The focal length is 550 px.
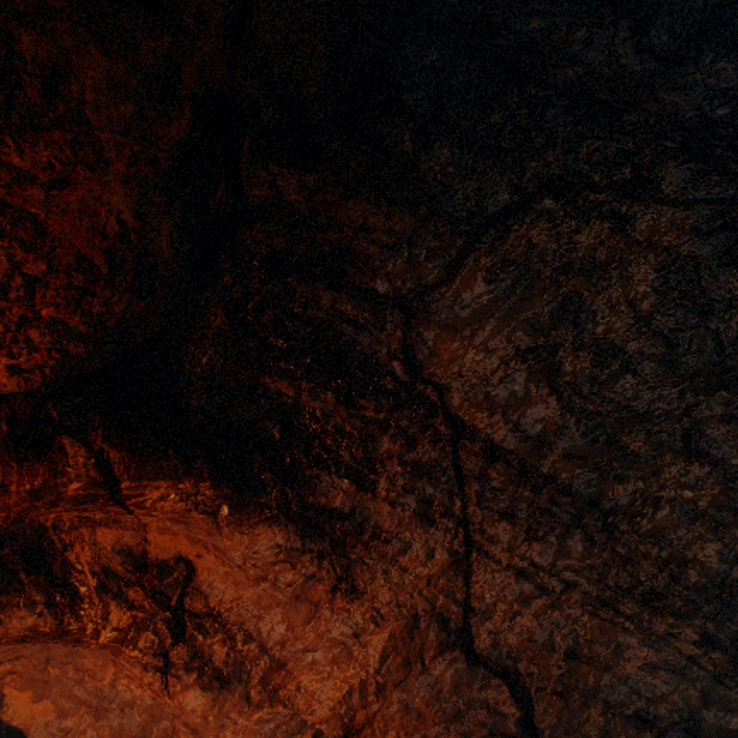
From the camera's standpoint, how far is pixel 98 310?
2.67 m

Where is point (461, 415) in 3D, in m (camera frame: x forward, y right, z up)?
(3.37, 0.56, -0.27)

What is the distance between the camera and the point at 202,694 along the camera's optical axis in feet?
11.3

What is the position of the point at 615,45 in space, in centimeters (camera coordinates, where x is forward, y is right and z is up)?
(322, 149, 196)

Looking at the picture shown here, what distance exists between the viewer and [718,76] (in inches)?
118

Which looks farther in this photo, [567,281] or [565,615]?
[565,615]

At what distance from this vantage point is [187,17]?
7.13 feet

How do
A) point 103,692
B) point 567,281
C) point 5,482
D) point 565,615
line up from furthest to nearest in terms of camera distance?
point 103,692 > point 565,615 > point 567,281 > point 5,482

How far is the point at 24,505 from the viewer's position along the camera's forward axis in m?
2.93

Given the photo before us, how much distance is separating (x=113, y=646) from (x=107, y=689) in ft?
2.53

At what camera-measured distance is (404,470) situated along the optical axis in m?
3.52

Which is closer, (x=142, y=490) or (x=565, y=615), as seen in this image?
(x=142, y=490)

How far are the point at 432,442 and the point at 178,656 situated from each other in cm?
204

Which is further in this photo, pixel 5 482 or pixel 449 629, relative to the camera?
pixel 449 629

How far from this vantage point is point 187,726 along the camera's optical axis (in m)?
3.71

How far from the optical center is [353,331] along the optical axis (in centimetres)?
354

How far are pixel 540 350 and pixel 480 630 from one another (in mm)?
1724

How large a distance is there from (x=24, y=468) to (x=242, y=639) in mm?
1775

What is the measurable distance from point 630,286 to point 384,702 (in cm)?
280

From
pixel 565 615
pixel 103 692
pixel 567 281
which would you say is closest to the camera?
pixel 567 281

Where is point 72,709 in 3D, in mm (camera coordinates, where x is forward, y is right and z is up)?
(4058, -2132, -2431)

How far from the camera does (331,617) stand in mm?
3417

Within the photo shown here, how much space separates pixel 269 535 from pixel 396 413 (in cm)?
107
